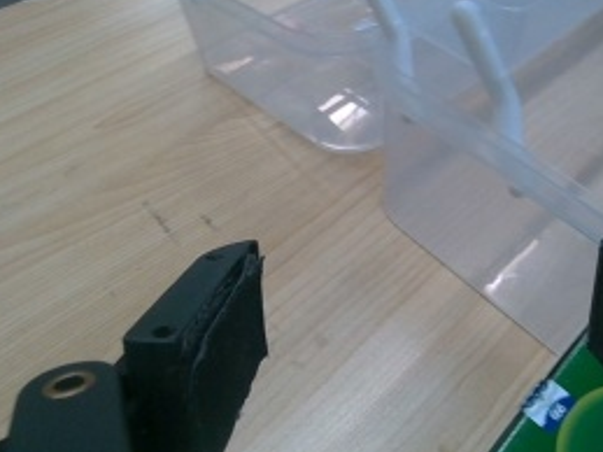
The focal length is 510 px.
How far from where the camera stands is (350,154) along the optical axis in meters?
0.326

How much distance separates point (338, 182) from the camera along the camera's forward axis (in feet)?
1.025

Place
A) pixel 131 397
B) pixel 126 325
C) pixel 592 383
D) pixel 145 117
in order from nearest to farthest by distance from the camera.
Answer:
1. pixel 131 397
2. pixel 592 383
3. pixel 126 325
4. pixel 145 117

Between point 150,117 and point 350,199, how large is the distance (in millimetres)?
152

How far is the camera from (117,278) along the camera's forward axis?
28.5 centimetres

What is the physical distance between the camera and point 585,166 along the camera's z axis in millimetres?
305

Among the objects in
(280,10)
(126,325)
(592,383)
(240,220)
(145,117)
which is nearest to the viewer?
(592,383)

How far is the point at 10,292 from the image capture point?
0.286 meters

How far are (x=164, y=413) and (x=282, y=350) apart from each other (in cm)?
18.2

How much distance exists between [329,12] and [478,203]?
275mm

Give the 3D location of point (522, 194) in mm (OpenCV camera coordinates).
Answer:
(86, -12, 186)

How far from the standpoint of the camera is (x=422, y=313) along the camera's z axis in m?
0.253

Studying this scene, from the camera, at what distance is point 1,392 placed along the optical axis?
0.253 metres

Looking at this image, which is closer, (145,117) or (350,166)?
(350,166)

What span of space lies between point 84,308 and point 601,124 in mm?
340

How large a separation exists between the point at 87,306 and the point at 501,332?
0.212 meters

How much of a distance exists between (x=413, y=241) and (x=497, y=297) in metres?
0.058

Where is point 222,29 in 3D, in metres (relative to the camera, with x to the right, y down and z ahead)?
(-0.046, -0.119, 0.319)

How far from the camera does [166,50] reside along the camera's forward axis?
0.405 meters

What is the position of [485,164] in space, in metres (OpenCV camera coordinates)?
(0.072, -0.024, 0.191)

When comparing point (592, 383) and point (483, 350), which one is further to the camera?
point (483, 350)

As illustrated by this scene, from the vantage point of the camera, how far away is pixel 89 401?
0.065m

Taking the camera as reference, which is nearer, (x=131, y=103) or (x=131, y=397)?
(x=131, y=397)
